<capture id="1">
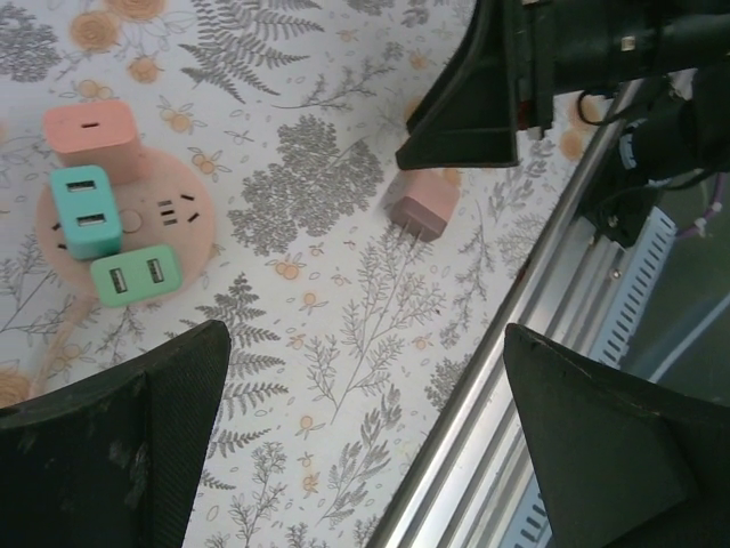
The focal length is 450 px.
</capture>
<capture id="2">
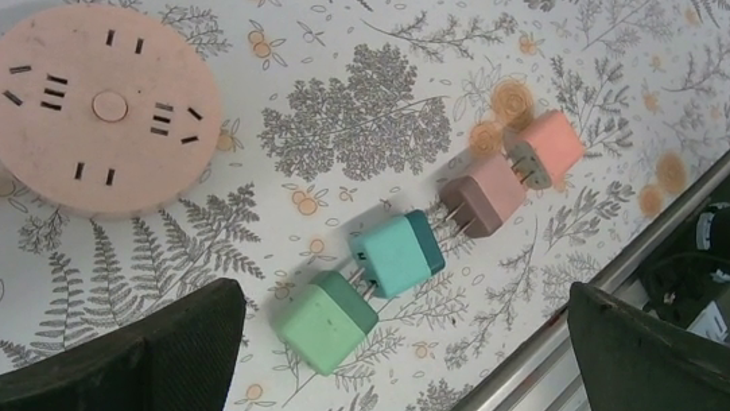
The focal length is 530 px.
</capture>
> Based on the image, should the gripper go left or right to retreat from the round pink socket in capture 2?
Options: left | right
right
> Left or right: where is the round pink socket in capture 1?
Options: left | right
left
